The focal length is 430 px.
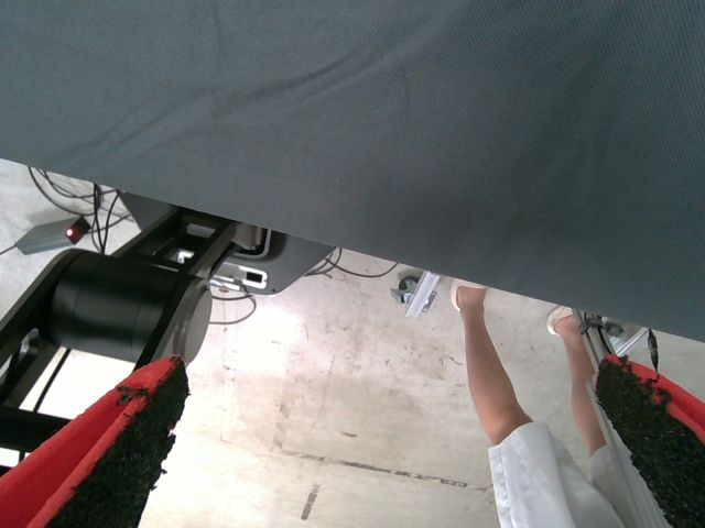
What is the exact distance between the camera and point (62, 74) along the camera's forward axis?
0.18 m

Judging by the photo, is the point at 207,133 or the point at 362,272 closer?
the point at 207,133

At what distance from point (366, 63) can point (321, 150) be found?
43mm

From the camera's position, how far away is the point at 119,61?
0.18 metres

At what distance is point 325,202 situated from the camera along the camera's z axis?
21.3 cm

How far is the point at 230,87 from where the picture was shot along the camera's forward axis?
179 mm

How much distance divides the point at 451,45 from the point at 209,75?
9.9cm

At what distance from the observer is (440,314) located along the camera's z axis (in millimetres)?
1516

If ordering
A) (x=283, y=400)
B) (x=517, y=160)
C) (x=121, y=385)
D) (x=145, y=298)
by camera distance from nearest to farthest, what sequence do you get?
1. (x=121, y=385)
2. (x=517, y=160)
3. (x=145, y=298)
4. (x=283, y=400)

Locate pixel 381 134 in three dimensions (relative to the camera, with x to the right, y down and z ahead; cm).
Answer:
(1.3, -6.1, 18.8)

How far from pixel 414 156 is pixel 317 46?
0.06 m

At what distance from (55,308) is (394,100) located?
1.561 ft

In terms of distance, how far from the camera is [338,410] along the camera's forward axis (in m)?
1.98

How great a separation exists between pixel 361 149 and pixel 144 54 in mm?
98

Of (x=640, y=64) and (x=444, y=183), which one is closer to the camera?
(x=640, y=64)

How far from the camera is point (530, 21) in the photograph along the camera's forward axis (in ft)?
0.51

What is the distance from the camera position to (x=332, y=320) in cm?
159.6

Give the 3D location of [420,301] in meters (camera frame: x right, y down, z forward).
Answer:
(0.206, 0.090, 1.304)

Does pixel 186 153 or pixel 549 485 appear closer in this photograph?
pixel 186 153

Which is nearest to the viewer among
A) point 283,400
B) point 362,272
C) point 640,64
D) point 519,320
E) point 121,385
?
point 121,385

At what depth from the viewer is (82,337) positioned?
485 mm

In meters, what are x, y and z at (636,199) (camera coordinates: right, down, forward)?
(0.132, -0.034, 0.195)

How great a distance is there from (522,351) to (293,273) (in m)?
1.04
